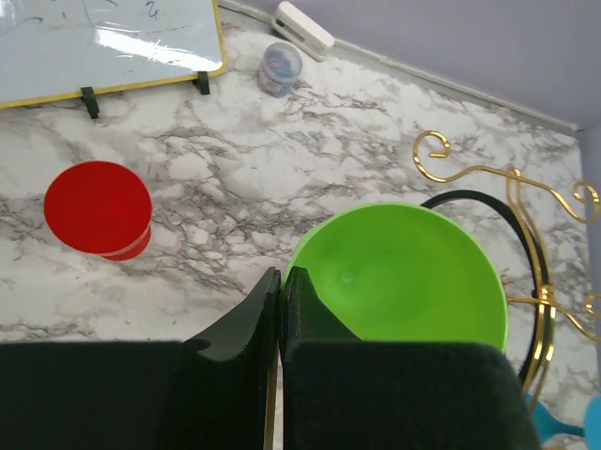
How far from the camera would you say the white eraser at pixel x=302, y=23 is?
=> 0.579 metres.
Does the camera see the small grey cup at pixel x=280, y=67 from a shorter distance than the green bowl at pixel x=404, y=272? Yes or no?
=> No.
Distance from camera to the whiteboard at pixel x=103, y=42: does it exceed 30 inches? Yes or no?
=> No.
